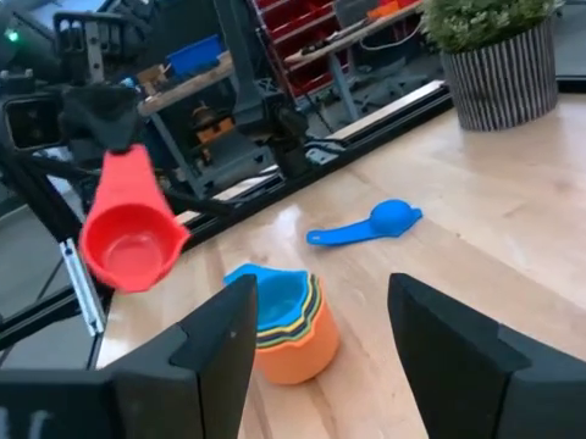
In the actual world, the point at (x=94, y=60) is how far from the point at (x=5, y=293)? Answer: 145.9in
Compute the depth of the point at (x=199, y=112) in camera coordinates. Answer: 135.6in
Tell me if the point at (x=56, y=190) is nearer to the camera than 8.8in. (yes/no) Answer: no
